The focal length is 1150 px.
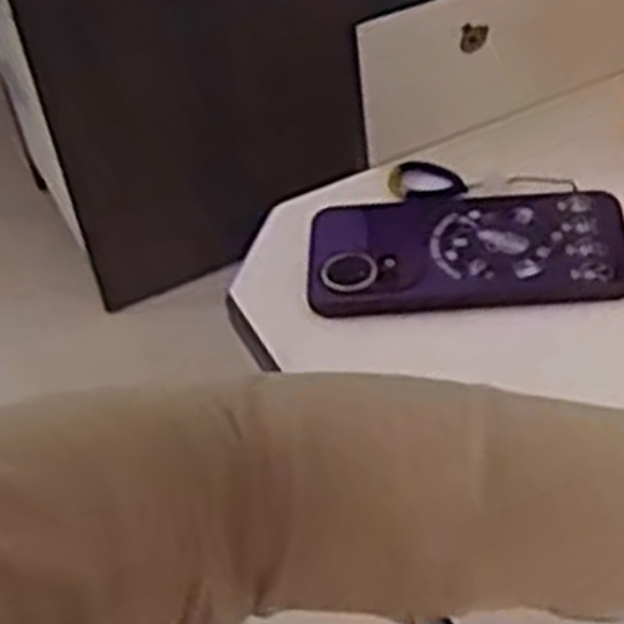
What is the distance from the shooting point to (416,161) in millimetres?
648

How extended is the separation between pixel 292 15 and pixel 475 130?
1.317 meters

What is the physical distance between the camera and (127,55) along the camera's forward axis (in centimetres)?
200.6

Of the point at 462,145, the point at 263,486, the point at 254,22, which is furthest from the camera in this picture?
the point at 254,22

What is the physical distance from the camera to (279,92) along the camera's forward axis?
2097 mm

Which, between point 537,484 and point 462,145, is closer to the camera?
point 537,484

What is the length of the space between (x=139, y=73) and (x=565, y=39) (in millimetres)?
1483

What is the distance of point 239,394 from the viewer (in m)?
0.374

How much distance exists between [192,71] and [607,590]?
1752 mm

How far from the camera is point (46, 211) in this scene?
1914 millimetres

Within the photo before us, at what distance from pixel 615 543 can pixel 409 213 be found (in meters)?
0.274

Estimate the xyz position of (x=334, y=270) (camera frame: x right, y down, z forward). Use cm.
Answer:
(1.2, -2.1, 58.0)

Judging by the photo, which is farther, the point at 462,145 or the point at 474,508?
the point at 462,145

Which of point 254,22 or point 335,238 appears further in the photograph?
point 254,22

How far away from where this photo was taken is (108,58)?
6.647ft

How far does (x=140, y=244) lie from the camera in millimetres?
2335

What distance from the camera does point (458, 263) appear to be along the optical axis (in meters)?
0.576

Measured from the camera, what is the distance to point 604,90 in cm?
69.3

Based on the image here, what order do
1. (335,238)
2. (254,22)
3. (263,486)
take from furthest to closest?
1. (254,22)
2. (335,238)
3. (263,486)

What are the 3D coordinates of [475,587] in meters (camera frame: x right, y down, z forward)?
(0.055, 0.091, 0.384)

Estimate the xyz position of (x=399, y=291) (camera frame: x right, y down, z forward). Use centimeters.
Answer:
(4.3, -1.0, 56.8)

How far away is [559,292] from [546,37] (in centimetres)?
18.1

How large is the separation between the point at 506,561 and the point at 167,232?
200.6cm
